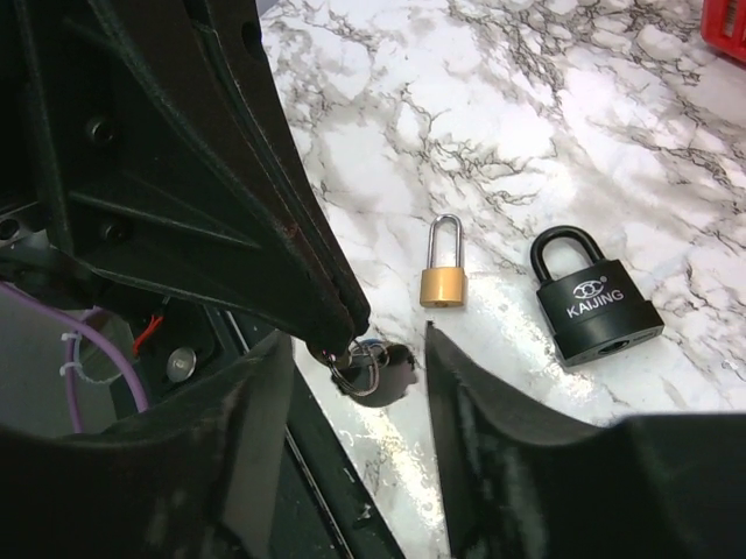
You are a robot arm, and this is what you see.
Query: If your gaze crosses the photo side to side and lands on the small brass padlock at (443, 285) later than the black padlock at (595, 305), which edge is it heading toward, right or left?
A: left
B: right
Result: A
Query: Which border of the frame, left or right, lies furthest from the black padlock at (595, 305)?
A: left
B: right
Result: A
